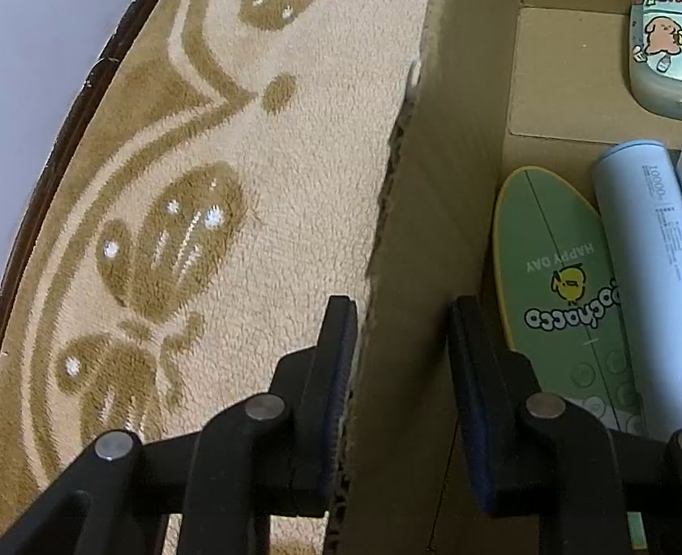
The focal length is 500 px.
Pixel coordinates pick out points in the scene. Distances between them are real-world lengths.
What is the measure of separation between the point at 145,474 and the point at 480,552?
13.3cm

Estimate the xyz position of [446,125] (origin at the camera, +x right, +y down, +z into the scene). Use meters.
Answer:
(0.023, -0.034, 0.106)

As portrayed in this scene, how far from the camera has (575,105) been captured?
176mm

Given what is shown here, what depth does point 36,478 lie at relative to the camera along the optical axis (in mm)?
267

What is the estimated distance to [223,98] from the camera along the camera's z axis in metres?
0.276

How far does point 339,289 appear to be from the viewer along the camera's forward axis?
0.209 metres

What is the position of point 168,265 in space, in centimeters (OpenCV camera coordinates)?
(-9.3, -0.4, 25.9)

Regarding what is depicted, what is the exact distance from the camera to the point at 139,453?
0.238 ft

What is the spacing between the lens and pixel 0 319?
0.921 meters

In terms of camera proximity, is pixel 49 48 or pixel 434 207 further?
pixel 49 48

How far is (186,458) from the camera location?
77 millimetres

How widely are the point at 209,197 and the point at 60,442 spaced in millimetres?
182

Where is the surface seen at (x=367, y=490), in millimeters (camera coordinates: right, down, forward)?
(4, 43, 94)

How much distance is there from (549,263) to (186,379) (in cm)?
17.1

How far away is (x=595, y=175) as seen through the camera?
0.492 ft

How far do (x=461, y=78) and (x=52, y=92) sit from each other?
1.101 meters

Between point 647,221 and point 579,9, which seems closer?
point 647,221

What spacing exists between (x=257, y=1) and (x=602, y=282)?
273mm

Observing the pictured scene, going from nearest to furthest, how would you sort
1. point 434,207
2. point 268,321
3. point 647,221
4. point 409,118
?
point 409,118 < point 434,207 < point 647,221 < point 268,321

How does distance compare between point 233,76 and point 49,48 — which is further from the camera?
point 49,48

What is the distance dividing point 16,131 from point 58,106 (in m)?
0.120

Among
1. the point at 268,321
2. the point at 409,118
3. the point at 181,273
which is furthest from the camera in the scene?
the point at 181,273

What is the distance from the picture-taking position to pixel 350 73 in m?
0.237
